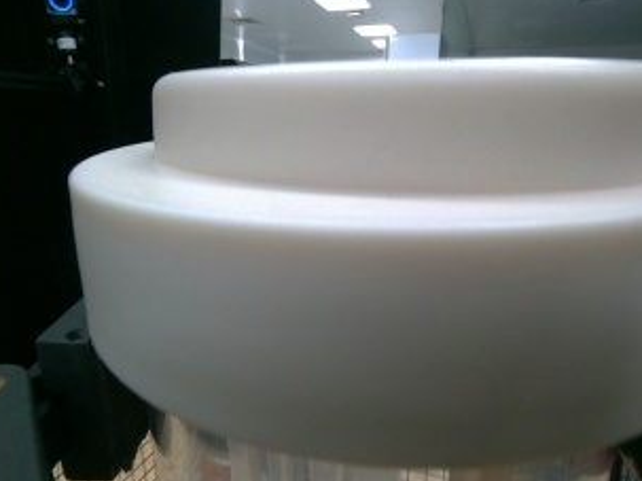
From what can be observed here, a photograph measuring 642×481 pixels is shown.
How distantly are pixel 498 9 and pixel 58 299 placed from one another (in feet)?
15.926

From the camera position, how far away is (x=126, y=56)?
4.223ft

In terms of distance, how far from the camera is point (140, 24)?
4.128 ft

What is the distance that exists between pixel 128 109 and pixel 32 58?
0.256 metres

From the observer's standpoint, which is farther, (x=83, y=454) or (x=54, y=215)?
(x=54, y=215)

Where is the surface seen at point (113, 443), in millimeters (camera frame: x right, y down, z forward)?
(-37, 37, 82)

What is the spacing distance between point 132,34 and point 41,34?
220 mm

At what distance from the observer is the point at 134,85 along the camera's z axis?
1.322 meters

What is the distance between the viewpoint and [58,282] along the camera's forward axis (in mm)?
1340

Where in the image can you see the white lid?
(405, 253)

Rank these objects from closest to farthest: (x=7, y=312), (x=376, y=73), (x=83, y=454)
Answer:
(x=376, y=73) → (x=83, y=454) → (x=7, y=312)

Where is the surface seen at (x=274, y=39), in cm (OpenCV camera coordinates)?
(-48.1, -208.0, 476.2)

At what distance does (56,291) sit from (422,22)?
4.359 meters

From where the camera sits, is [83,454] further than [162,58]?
No

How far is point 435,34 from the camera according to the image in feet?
15.067

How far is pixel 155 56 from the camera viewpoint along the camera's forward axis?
1291mm

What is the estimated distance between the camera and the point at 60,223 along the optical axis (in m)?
1.329

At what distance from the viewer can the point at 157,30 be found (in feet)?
4.155
